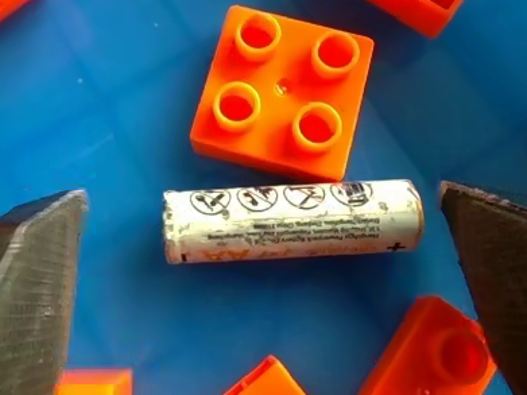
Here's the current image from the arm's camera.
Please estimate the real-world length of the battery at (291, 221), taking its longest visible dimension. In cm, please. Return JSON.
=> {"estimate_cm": 4.9}
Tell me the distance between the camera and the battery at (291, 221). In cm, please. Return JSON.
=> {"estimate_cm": 10.0}
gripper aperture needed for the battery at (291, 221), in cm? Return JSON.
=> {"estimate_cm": 1.4}
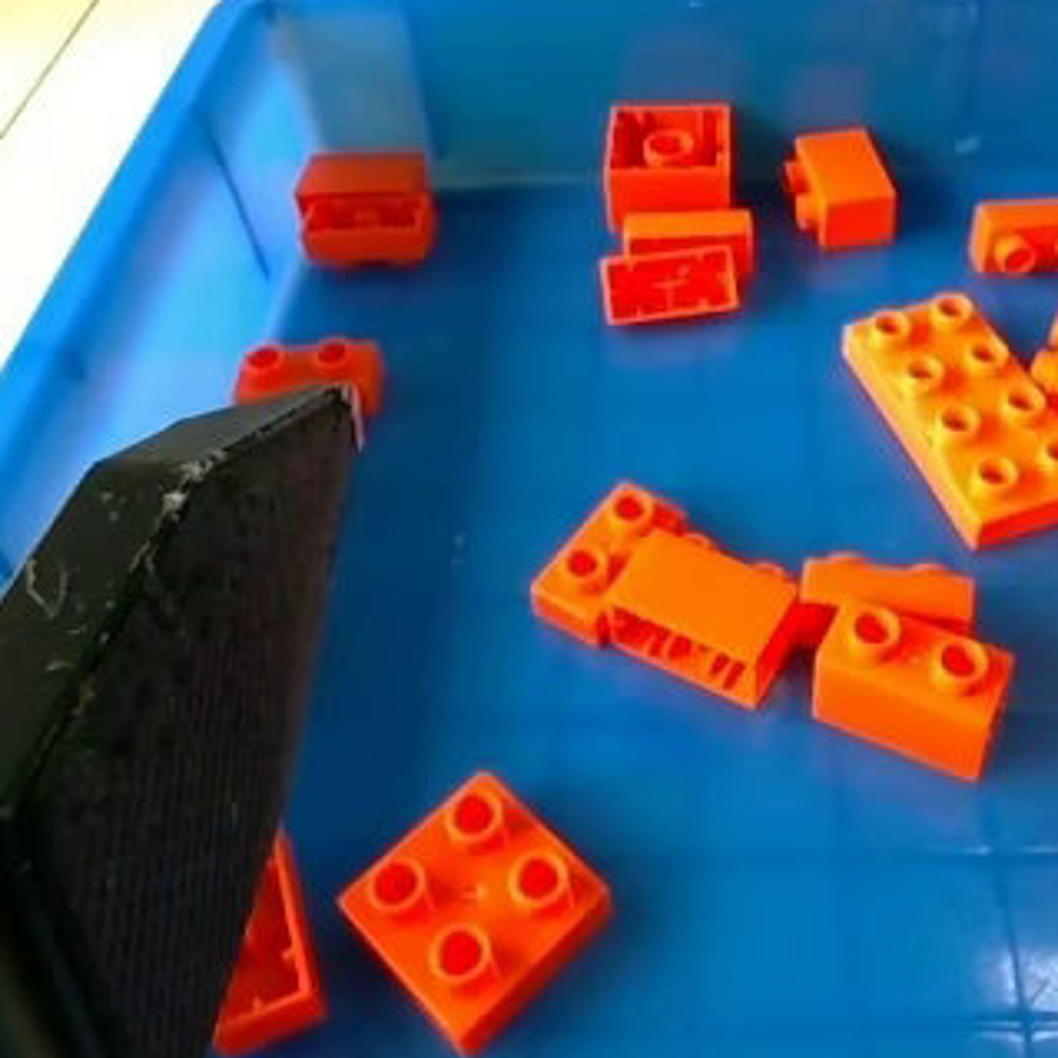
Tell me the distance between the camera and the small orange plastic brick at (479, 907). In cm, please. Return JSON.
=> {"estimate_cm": 19.5}
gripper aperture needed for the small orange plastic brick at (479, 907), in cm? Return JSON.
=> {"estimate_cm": 2.9}
